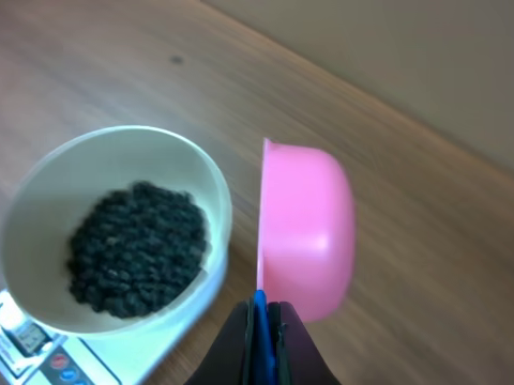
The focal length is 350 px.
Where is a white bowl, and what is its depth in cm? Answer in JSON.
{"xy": [120, 155], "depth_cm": 30.8}
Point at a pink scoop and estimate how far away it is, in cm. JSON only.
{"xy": [305, 252], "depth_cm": 12.0}
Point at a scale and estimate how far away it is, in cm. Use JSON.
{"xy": [39, 357], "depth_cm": 28.6}
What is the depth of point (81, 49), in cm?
48.1
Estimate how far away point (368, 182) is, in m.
0.385
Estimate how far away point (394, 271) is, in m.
0.339
